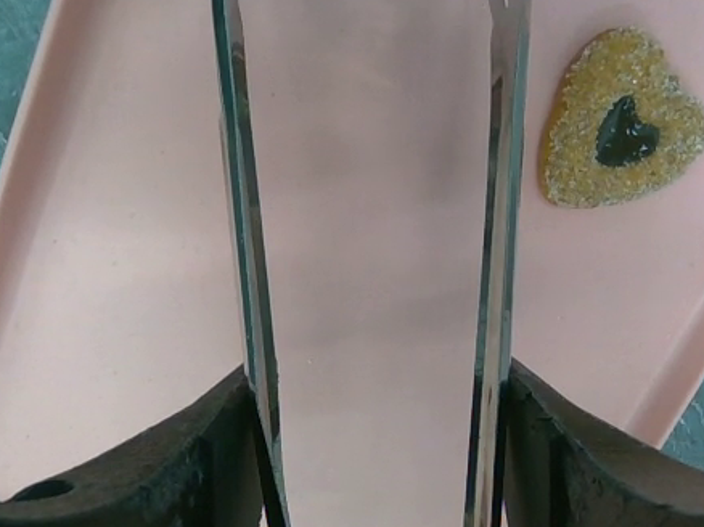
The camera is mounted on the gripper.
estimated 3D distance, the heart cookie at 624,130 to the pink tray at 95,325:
16.2 centimetres
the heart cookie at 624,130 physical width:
4.8 centimetres
